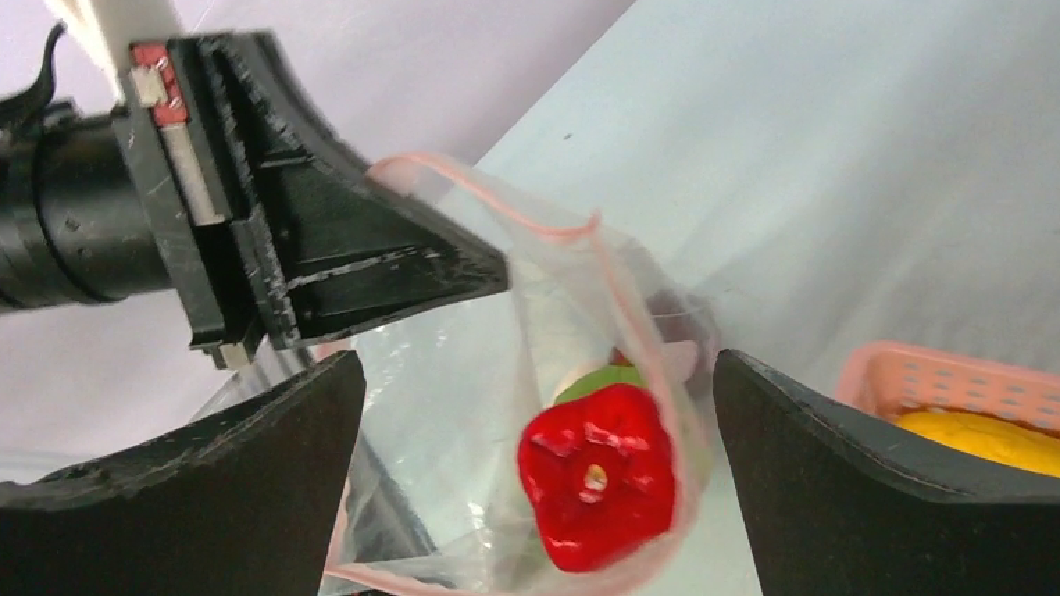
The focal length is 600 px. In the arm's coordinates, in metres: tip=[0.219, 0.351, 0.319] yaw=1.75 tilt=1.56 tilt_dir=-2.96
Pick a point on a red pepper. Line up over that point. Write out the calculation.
Red pepper: at (593, 446)
Spot straight below the gripper: (689, 515)
Gap right in the picture ≈ -0.034 m
Gap up in the picture ≈ 0.031 m
Picture right, in the arm's axes = (cos(yaw), sin(yaw)) = (cos(1.75), sin(1.75)) = (-0.178, 0.984)
Picture up, in the arm's axes = (-sin(yaw), cos(yaw)) = (-0.984, -0.178)
Move = gap right × picture right + gap up × picture up = -0.034 × (-0.178, 0.984) + 0.031 × (-0.984, -0.178) = (-0.024, -0.039) m
New position = tip + move = (0.219, 0.351) + (-0.024, -0.039) = (0.195, 0.312) m
Length of the move = √((-0.024)² + (-0.039)²) = 0.046 m
Lined up already (within 0.02 m)? 0.046 ≥ 0.02, so no
